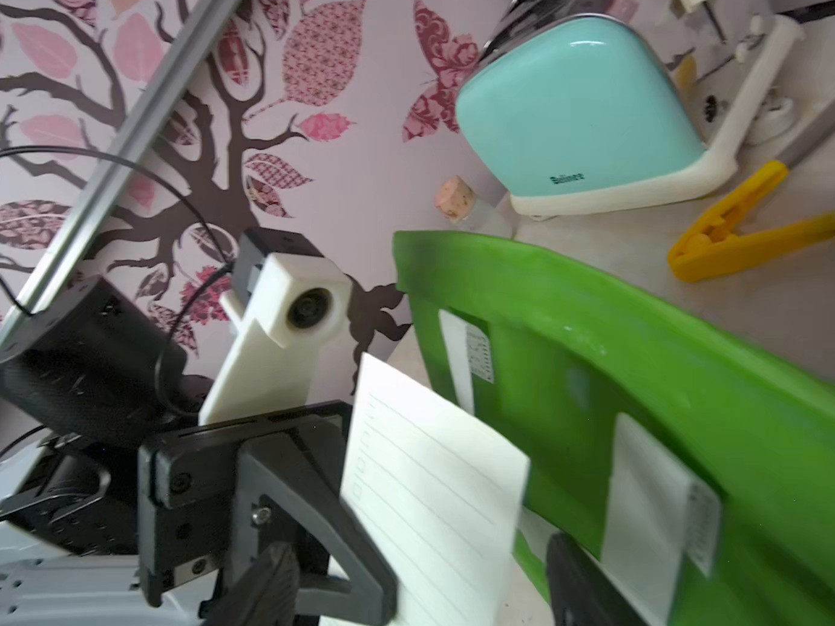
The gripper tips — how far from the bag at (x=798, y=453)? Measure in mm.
77

